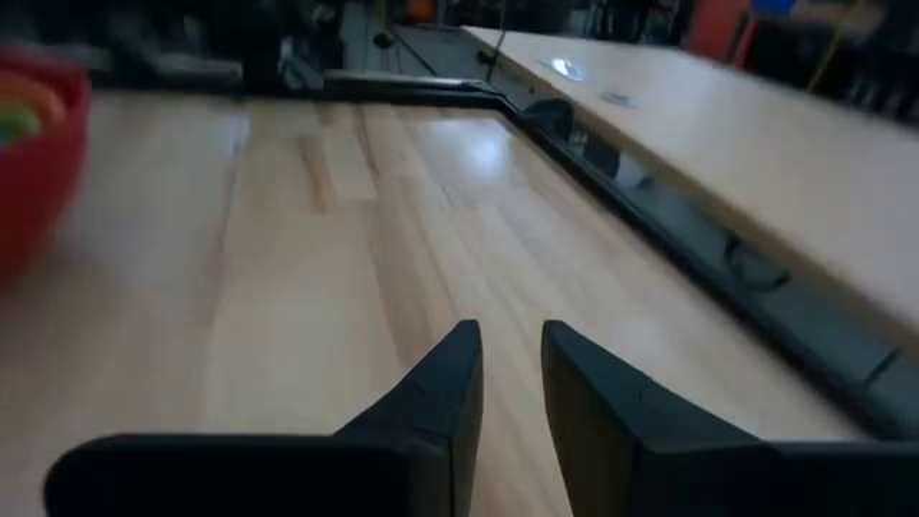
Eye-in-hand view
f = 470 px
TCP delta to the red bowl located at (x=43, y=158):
24.0 cm left, 1.9 cm up and 16.0 cm forward.
